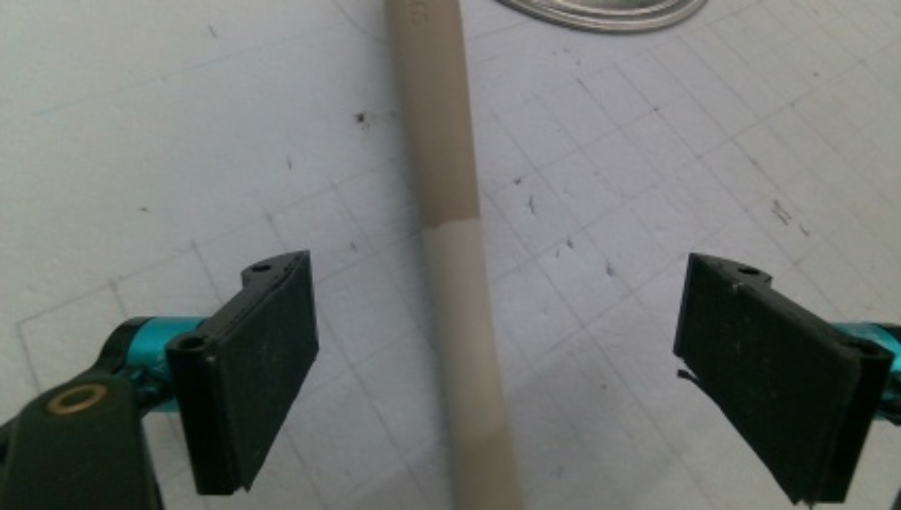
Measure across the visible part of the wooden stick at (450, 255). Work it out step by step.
Actual span ~ 1.7 cm
Opposite edges: (424, 259), (483, 251)
Apparent span = sqrt((483 - 424)**2 + (259 - 251)**2) = 60 px
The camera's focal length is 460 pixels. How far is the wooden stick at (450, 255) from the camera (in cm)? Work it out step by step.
Distance from the camera = focal length * actual span / apparent span = 460 * 1.7 / 60 = 13.0 cm
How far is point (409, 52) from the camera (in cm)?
15.7
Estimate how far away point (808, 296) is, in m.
0.148
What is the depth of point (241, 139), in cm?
13.5
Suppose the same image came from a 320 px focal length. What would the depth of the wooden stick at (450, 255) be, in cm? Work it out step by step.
Distance from the camera = focal length * actual span / apparent span = 320 * 1.7 / 60 = 9.1 cm
